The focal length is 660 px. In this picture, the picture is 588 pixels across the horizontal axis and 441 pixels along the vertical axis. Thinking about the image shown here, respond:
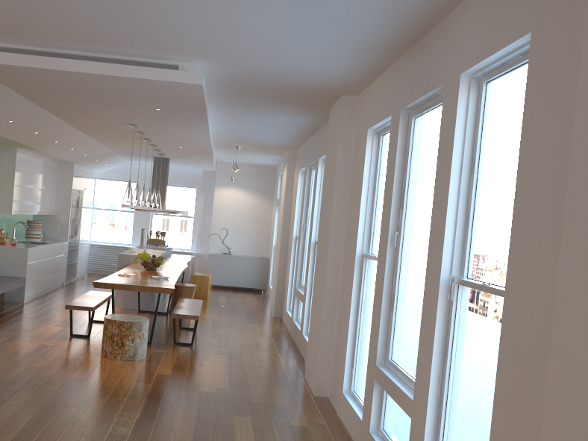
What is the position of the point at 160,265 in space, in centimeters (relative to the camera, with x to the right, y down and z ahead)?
(-183, 61, 900)

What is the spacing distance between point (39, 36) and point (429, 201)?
9.88ft

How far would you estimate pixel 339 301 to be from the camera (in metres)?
5.82

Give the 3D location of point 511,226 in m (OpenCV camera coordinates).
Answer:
(0.82, 0.02, 2.56)

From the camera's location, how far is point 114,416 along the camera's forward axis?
15.6ft

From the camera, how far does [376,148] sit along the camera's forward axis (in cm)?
534

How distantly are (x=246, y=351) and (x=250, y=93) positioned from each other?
3.04 m

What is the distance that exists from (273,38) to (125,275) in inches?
180

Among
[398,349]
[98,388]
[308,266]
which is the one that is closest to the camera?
[398,349]

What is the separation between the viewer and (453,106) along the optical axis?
3.36m

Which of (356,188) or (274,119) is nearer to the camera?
(356,188)

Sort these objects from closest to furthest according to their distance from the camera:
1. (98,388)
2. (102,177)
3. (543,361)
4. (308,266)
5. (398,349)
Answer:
(543,361)
(398,349)
(98,388)
(308,266)
(102,177)

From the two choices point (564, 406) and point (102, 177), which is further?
point (102, 177)

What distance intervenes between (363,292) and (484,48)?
8.74 ft

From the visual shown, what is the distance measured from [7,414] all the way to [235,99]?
142 inches

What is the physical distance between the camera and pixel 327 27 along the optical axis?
397 cm

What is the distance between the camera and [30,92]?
6.11 metres

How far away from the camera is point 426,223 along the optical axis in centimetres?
385

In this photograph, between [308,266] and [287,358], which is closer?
[287,358]

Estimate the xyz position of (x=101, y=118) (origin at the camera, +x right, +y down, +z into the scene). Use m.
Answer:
(-2.19, -1.16, 7.47)

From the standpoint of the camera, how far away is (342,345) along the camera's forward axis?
18.1 feet

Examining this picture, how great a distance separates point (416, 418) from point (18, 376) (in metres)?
3.70

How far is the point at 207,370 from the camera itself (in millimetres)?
6491
